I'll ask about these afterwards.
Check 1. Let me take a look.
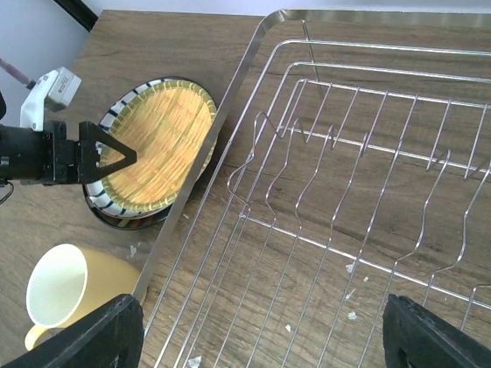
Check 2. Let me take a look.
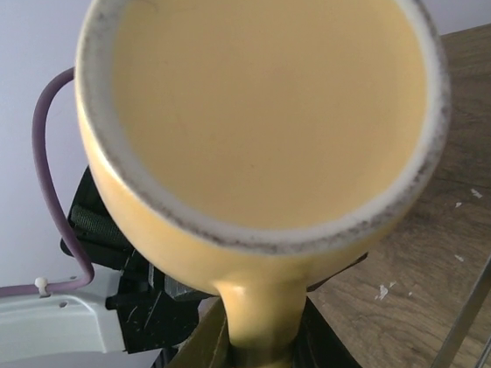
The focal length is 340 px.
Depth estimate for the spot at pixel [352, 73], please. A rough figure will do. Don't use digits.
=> Seven centimetres.
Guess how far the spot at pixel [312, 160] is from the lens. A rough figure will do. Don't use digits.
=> Seven centimetres.
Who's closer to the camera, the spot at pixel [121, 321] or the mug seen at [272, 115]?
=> The mug seen at [272, 115].
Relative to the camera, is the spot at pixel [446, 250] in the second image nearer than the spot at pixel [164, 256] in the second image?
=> No.
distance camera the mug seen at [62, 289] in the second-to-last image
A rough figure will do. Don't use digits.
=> Thirty-seven centimetres.
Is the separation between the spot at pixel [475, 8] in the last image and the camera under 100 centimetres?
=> Yes.
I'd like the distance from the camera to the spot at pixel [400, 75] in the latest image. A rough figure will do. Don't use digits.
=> Seven centimetres.
